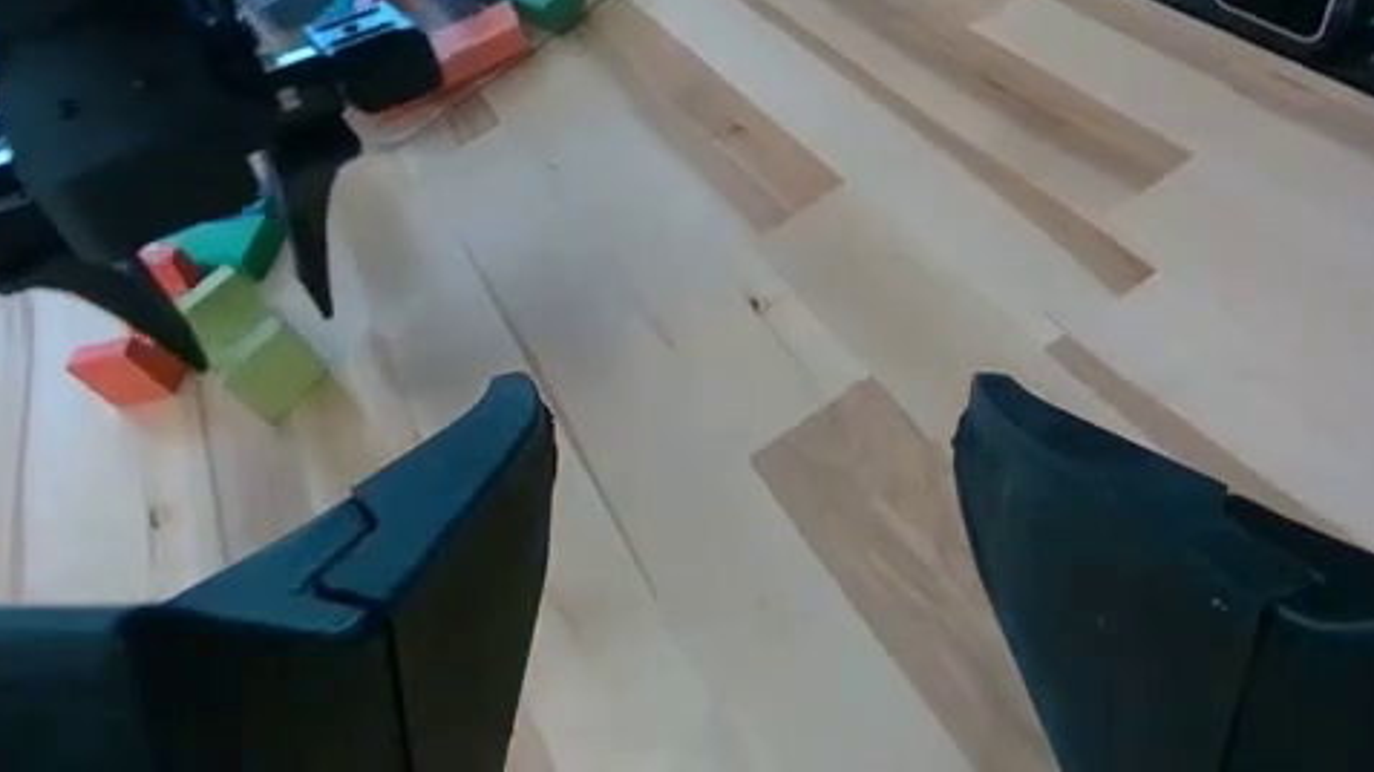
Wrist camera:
From this vantage point, how far off is the green block at [275, 370]?
=> around 34.5 cm
Determine whether the green block at [275, 370] is narrower than 2 cm.
=> no
